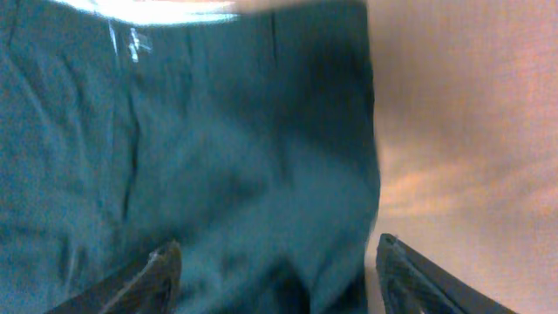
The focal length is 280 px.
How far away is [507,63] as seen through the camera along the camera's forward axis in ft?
0.745

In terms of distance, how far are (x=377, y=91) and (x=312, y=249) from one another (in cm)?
14.0

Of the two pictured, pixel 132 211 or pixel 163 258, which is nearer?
pixel 163 258

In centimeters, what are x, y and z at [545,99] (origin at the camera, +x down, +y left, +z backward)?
(-4.5, -21.6, -22.6)

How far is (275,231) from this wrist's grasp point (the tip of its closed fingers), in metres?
0.141

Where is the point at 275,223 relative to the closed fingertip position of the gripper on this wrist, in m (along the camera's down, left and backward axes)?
(0.021, 0.000, -0.139)

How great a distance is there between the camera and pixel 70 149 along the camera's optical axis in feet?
0.795

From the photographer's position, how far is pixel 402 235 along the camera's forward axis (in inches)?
9.03

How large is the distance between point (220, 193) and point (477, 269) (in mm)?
218

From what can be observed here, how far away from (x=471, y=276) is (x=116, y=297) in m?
0.263

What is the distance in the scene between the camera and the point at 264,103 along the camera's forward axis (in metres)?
0.235

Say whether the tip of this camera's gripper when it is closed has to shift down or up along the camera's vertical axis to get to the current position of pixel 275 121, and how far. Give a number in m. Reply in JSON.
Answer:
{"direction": "up", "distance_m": 0.063}

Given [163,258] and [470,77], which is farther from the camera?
[470,77]

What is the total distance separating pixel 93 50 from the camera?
0.242m

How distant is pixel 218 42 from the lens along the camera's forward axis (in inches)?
9.36

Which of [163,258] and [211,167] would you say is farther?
[211,167]

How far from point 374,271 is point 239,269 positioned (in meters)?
0.111

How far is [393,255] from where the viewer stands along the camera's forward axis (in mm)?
81

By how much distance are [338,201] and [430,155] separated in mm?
83

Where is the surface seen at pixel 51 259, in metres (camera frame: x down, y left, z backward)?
(0.090, 0.195, -0.242)

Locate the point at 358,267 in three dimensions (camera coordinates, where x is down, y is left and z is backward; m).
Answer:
(0.091, -0.067, -0.231)

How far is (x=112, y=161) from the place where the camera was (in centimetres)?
24.0

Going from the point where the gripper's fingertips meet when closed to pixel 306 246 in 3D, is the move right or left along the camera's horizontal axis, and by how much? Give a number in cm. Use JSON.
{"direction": "right", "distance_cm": 2.5}

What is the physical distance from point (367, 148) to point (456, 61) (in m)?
0.102

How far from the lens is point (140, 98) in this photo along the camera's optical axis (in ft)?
0.787
